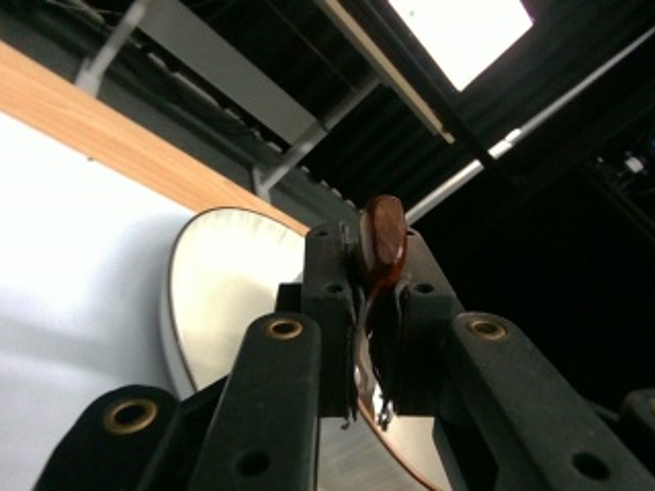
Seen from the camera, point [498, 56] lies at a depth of 5.5 feet.
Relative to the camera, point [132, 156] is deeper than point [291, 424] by 0.8 feet.
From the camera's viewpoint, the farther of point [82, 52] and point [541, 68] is point [541, 68].
